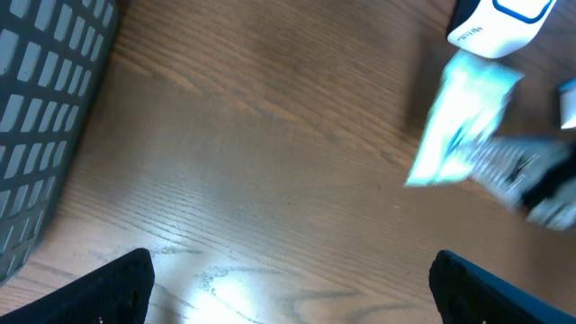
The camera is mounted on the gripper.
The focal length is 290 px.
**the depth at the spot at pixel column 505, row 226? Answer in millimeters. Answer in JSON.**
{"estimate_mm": 443}

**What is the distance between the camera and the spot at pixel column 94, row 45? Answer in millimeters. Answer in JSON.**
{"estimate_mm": 281}

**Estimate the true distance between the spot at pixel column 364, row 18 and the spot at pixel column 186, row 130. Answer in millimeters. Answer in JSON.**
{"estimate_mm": 270}

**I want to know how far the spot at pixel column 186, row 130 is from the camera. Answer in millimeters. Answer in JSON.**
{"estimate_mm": 349}

